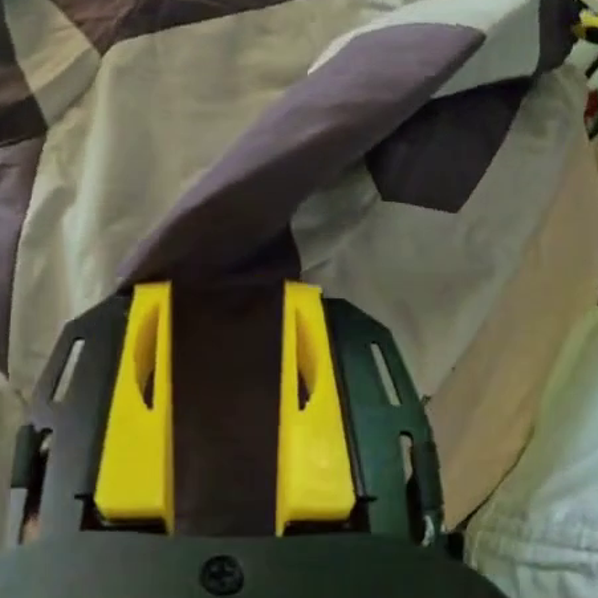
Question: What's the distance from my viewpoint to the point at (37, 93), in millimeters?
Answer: approx. 227 mm

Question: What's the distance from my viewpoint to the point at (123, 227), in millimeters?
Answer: approx. 210 mm

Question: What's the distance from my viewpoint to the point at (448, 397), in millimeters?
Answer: approx. 253 mm

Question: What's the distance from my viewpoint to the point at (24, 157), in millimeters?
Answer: approx. 220 mm

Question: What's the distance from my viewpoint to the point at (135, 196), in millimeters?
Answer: approx. 220 mm

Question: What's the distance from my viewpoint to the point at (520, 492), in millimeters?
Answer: approx. 231 mm

